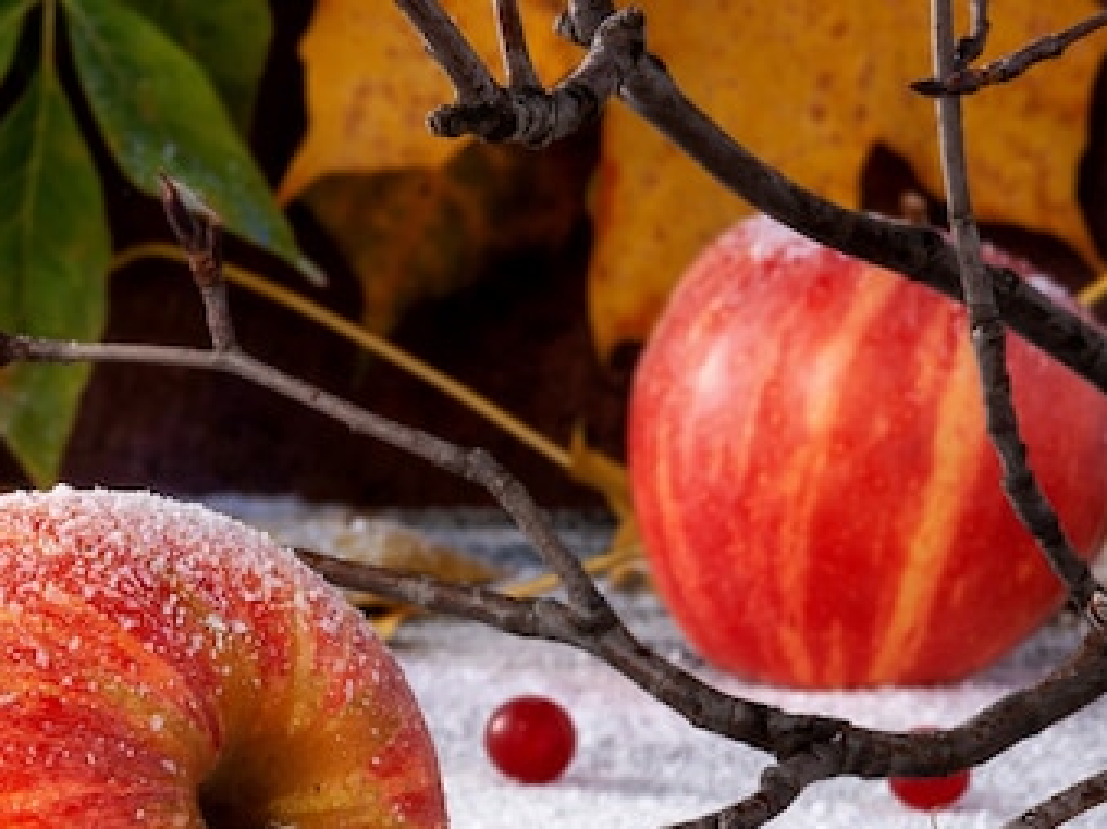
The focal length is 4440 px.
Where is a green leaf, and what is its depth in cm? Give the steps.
Location: (34, 265)
Opposite edges: (31, 474), (44, 66)
Size in pixels = √((44 - 31)² + (474 - 66)²) = 408 px
True size ≈ 6.3 cm
Distance from the camera = focal length × true size / size in pixels = 4440 × 6.3 / 408 = 68.6 cm
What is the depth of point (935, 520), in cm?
64.7
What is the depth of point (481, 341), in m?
0.80
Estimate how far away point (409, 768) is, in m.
0.44
